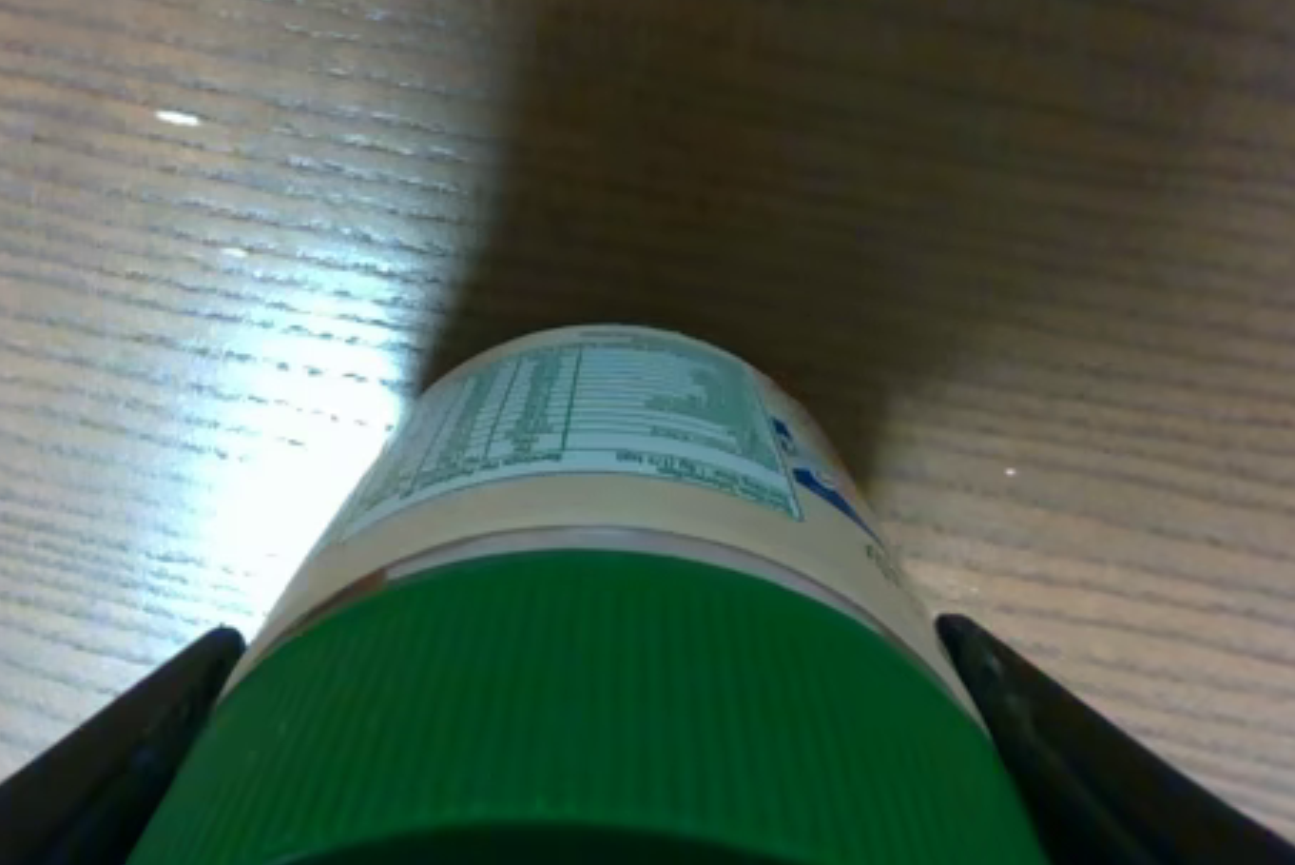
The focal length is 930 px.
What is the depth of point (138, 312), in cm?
12.5
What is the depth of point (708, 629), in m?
0.064
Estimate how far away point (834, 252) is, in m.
0.117
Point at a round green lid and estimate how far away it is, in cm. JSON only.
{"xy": [623, 712], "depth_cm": 5.6}
